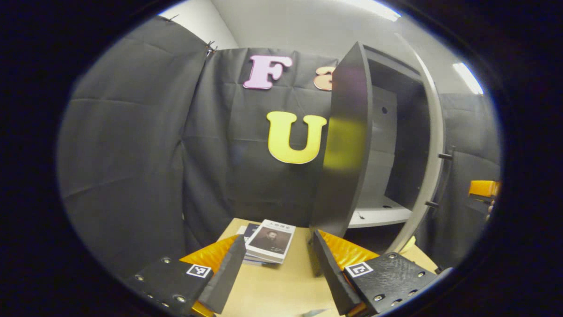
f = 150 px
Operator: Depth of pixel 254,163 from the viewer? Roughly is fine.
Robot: Approximately 34 inches
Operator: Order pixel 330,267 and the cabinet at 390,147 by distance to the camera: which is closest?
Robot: Pixel 330,267
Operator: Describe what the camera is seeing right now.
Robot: A fisheye view of two gripper fingers with orange parts over a light wooden surface holding a small stack of books or booklets, with an open dark cabinet on the right and big colored letters on black fabric behind.
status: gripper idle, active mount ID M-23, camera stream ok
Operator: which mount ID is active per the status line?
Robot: M-23
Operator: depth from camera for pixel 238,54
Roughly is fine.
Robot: Approximately 34 inches
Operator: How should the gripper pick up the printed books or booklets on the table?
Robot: Grip the stack firmly across its edges and keep it level so the pieces don't slide apart.
